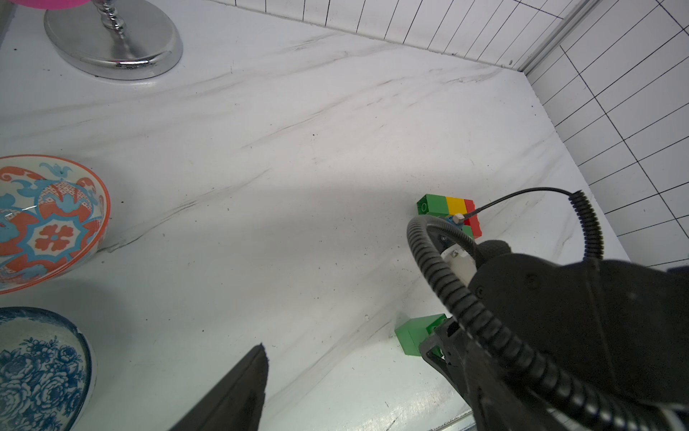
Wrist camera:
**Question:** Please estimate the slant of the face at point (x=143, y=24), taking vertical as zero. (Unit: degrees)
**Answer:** roughly 88°

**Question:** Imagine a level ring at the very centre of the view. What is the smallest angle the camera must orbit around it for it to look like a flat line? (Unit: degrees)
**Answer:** roughly 61°

